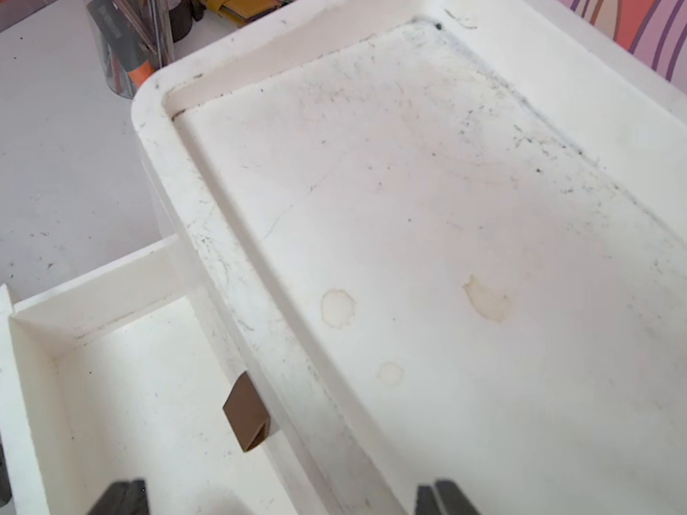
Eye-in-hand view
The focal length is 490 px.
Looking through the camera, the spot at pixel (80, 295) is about 27.7 centimeters away.
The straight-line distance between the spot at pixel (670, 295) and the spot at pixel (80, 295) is 29.5 centimeters.
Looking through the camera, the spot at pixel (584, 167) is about 23.9 centimeters away.
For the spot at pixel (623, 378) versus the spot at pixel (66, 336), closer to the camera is the spot at pixel (623, 378).
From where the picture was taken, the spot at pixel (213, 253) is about 18.1 centimeters away.
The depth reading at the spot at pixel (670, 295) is 21.0 centimeters.
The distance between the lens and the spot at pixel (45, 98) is 52.5 centimeters.
